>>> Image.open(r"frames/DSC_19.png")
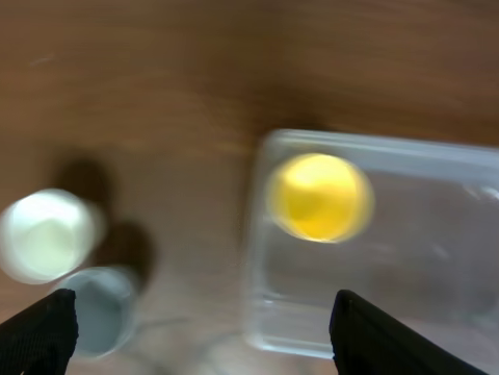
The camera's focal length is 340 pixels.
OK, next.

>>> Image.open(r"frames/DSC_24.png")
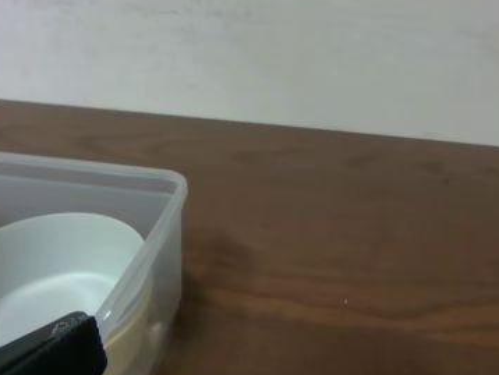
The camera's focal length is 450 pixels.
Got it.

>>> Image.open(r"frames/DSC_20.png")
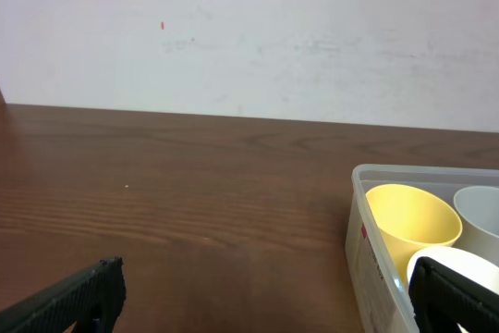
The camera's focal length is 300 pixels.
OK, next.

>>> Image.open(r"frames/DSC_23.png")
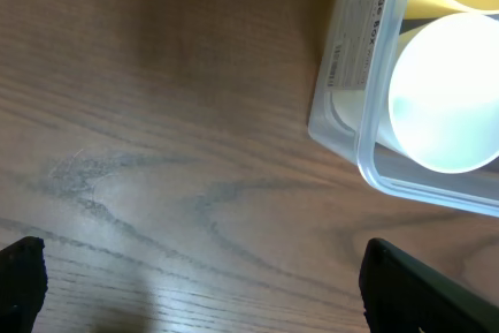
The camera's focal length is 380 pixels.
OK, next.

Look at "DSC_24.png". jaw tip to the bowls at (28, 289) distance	27.4 centimetres
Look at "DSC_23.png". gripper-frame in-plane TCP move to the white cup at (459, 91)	right by 13.3 centimetres, up by 0.7 centimetres
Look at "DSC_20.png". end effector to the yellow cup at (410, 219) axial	16.3 centimetres
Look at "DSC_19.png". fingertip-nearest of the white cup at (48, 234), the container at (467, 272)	the white cup
